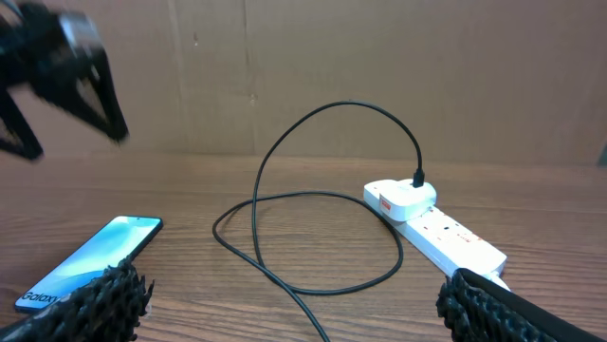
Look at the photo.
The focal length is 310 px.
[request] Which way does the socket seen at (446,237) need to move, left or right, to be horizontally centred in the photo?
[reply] left
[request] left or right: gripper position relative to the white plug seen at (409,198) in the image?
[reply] left
